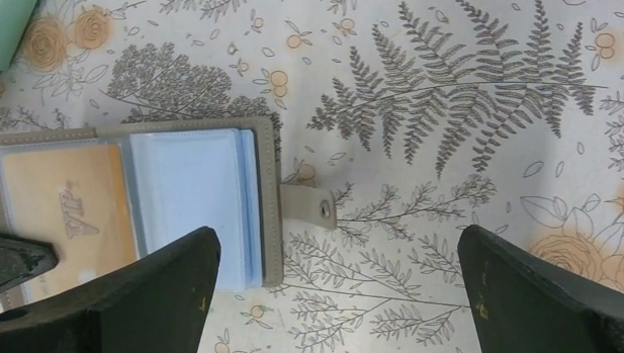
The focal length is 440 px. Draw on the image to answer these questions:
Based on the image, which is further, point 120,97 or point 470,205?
point 120,97

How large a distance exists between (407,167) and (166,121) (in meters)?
0.158

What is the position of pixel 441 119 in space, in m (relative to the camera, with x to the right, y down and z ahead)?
(0.073, -0.032, 0.244)

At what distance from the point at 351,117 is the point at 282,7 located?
8.1 centimetres

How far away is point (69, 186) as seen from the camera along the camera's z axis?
0.803 ft

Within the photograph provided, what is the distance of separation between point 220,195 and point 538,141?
17.8cm

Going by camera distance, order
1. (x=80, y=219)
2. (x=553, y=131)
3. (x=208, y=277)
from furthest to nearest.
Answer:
(x=80, y=219), (x=553, y=131), (x=208, y=277)

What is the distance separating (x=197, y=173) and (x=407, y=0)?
0.155 meters

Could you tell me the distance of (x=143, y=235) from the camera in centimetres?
26.4

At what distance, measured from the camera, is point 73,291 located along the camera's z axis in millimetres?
94

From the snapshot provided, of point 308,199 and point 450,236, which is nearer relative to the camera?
point 450,236

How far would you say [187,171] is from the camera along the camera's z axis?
25.3cm

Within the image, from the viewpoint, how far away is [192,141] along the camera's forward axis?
9.92 inches

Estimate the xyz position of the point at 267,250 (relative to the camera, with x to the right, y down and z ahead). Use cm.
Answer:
(-2.6, 4.5, 26.6)

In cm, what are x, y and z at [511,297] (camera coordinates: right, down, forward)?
(4.8, 2.9, 10.1)

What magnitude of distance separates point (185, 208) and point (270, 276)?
6.5 centimetres

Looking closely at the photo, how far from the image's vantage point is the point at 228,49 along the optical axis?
0.919 feet

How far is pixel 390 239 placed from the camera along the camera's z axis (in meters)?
0.253

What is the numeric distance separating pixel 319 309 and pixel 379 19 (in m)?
0.176

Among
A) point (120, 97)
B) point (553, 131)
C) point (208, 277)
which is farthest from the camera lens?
point (120, 97)

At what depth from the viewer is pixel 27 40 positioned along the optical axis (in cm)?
32.4

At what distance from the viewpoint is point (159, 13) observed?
29.4 centimetres

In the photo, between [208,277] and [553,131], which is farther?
[553,131]
